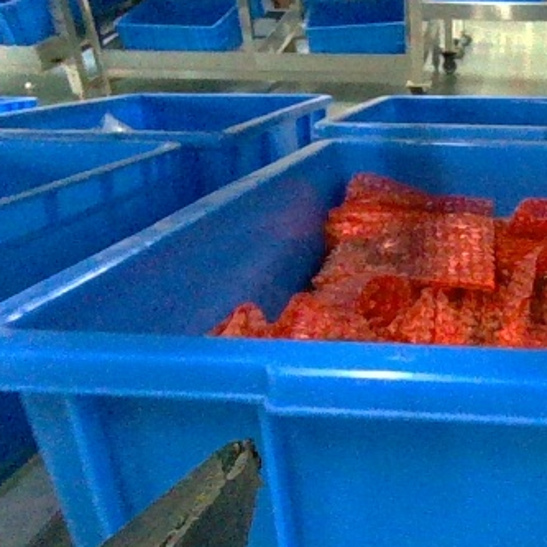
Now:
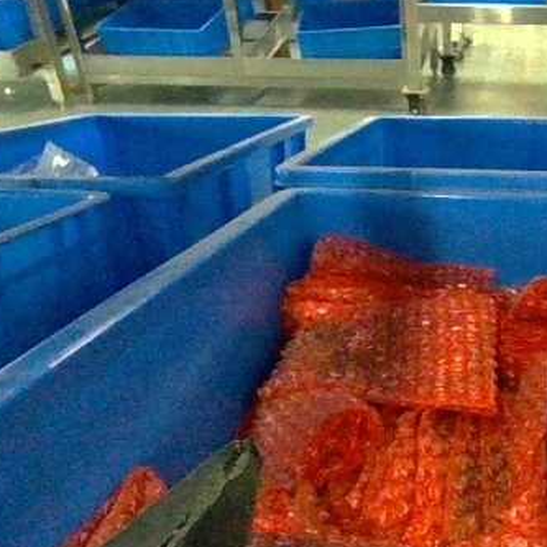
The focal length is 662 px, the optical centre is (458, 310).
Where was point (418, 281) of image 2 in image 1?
[432, 209]
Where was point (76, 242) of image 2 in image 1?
[157, 179]
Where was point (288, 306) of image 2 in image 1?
[329, 227]
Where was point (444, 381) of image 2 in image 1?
[455, 268]
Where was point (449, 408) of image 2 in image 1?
[459, 286]
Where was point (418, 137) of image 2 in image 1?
[427, 109]
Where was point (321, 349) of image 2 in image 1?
[358, 252]
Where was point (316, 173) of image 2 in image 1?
[347, 127]
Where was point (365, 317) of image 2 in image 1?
[391, 232]
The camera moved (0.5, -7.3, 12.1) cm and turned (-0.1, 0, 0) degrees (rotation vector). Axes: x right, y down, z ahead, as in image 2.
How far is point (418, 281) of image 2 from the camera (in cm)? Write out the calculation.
Same point in image 1: (432, 209)
Lens distortion: small
Corrected for the turn = (432, 209) rotated by (0.1, 0, 0) degrees = (432, 208)
Shift in y = 208 - 281 = -73 px
Pixels from centre = 208 - 310 = -102 px
Depth = (focal length * move down - pixels from centre * move ahead) / shift = (662 * (-7.3) - (-102) * 12.1) / (-73) = (-4832.6 - (-1234.2)) / (-73) = -3598.4 / (-73) = 49.3 cm
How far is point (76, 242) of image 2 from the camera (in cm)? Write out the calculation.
Same point in image 1: (157, 179)
Lens distortion: small
Corrected for the turn = (157, 179) rotated by (0.1, 0, 0) degrees = (157, 178)
Shift in x = 157 - 76 = 81 px
Pixels from centre = 157 - 458 = -301 px
Depth = (focal length * move right - pixels from centre * move ahead) / shift = (662 * 0.5 - (-301) * 12.1) / 81 = (331 - (-3642.1)) / 81 = 3973.1 / 81 = 49.1 cm
